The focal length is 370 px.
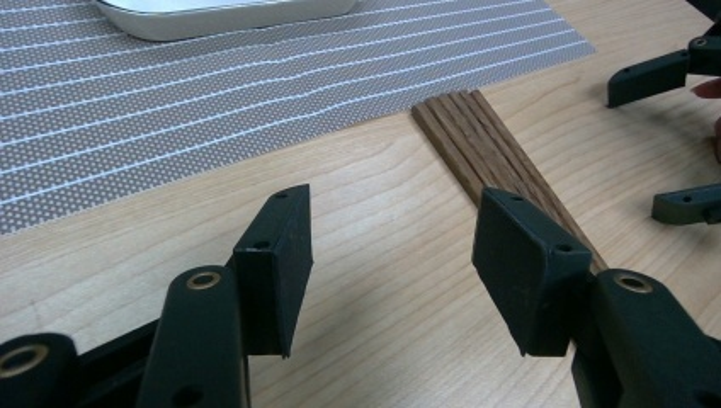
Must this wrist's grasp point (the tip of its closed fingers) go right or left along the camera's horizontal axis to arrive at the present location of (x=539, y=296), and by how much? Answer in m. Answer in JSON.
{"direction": "right", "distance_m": 0.027}

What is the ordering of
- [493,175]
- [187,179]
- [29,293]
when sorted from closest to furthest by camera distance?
[29,293]
[187,179]
[493,175]

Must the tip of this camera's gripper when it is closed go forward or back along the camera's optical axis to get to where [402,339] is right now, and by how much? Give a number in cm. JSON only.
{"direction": "forward", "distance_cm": 2.1}

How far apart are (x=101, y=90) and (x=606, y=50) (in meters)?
0.320

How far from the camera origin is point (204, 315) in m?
0.061

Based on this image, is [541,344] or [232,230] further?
[232,230]

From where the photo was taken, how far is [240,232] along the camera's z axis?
14.0cm

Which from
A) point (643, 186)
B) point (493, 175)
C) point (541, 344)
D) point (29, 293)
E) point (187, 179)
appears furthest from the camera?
point (643, 186)

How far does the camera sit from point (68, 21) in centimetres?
17.1

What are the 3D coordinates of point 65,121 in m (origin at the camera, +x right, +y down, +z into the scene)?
(-0.118, -0.033, 0.146)

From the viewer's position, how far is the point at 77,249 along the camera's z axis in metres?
0.125

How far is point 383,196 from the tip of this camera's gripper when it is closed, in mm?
51

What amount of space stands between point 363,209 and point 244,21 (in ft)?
0.380

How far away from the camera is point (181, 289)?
0.219 feet

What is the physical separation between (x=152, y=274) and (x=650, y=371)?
0.135 meters

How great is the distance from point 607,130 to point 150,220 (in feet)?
0.820

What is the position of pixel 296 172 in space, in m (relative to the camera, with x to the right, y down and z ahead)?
(-0.027, -0.014, 0.159)

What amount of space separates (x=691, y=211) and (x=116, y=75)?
0.273m

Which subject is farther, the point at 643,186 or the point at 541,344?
the point at 643,186

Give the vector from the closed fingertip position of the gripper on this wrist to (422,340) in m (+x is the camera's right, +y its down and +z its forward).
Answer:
(0.013, 0.043, 0.023)

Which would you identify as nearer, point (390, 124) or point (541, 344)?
point (541, 344)

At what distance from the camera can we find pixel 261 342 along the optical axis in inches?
3.04

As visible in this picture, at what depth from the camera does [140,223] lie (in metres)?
0.134

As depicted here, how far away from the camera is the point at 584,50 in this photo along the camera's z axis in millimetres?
263

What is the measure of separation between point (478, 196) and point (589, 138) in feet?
0.323

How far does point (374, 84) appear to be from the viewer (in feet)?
0.641

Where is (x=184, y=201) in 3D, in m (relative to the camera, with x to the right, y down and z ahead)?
(-0.068, -0.001, 0.141)
